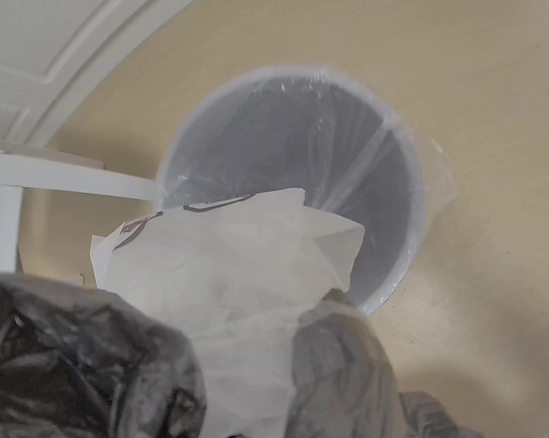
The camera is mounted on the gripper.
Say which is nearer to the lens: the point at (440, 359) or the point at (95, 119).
The point at (440, 359)

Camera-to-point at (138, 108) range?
About 575 millimetres

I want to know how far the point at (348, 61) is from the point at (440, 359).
About 496 millimetres

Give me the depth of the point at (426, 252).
About 386 millimetres

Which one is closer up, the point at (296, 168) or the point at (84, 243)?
The point at (296, 168)

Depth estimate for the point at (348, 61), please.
About 432 millimetres

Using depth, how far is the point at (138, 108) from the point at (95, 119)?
About 174 millimetres

